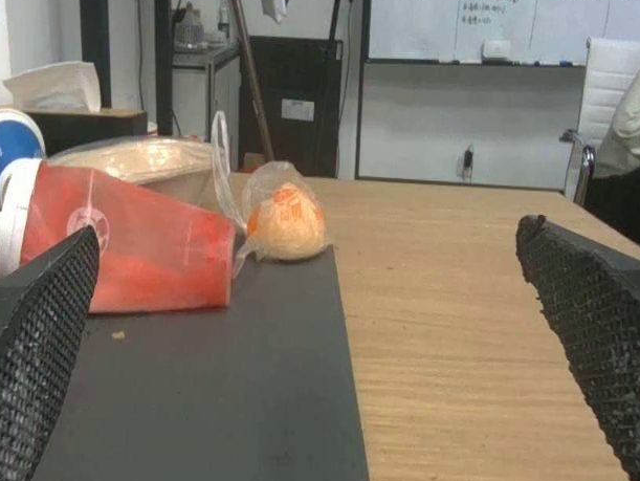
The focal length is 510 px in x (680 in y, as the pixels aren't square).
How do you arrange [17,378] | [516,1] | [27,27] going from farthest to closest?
[516,1], [27,27], [17,378]

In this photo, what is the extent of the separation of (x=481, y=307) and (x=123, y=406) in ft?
0.94

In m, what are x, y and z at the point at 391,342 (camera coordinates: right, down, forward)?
(0.050, 0.055, 0.378)

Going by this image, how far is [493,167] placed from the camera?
3.13 m

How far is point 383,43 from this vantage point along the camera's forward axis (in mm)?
2643

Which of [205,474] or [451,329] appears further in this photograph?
[451,329]

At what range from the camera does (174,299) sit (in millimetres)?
394

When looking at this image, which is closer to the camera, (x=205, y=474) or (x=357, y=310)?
(x=205, y=474)

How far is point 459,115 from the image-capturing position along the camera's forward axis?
3026mm

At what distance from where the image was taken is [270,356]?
1.151 ft

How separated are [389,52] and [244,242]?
2.31 m

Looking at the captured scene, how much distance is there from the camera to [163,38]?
1250 mm

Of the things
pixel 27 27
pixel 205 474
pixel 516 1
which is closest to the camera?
pixel 205 474

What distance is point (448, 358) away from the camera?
363mm

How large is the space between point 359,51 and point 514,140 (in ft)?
3.45

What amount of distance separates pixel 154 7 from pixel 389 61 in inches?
66.38

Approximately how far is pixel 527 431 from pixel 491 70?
286.5 centimetres

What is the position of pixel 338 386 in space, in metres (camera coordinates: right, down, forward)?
(0.011, 0.069, 0.327)

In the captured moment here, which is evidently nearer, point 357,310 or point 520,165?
point 357,310

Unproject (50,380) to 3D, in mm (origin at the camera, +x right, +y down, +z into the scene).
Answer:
(-50, 20, 90)

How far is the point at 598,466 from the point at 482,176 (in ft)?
9.84

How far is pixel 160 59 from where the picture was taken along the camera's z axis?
4.153ft

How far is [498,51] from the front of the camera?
2.67 meters
